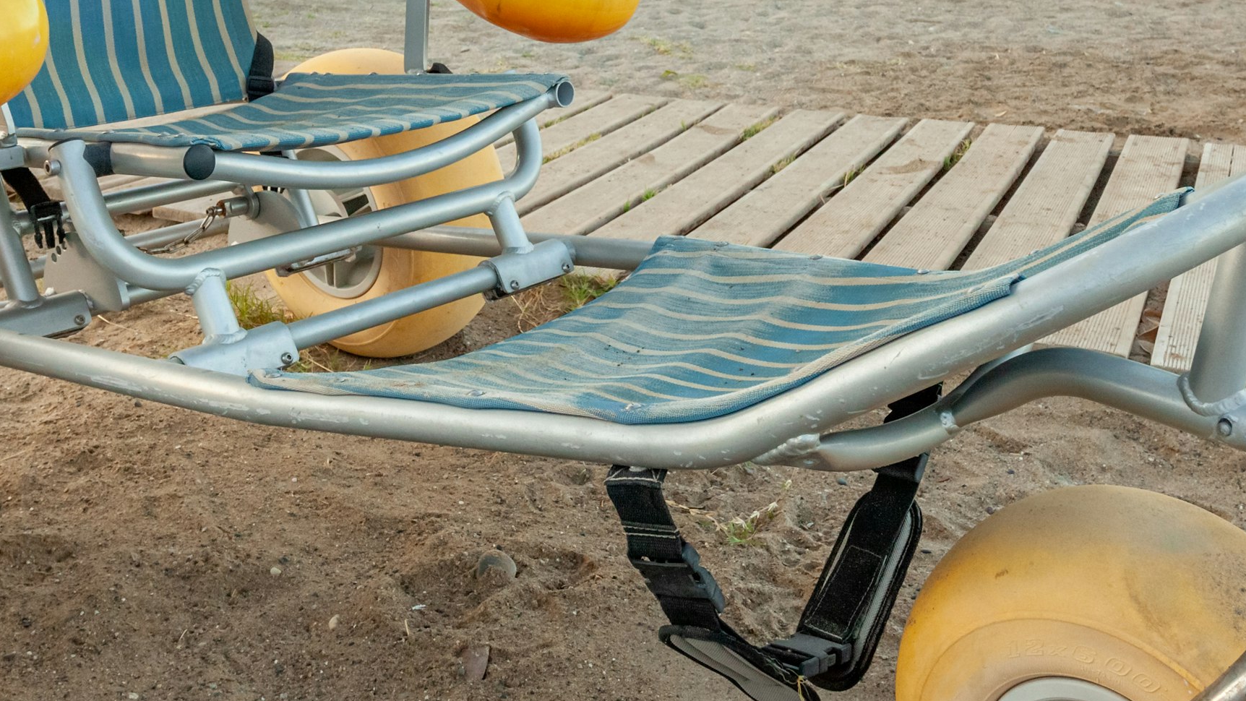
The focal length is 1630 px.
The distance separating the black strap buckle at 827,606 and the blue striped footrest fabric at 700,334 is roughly 240 mm.
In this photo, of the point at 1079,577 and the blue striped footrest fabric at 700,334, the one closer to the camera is the point at 1079,577.
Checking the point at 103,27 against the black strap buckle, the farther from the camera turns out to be the point at 103,27.
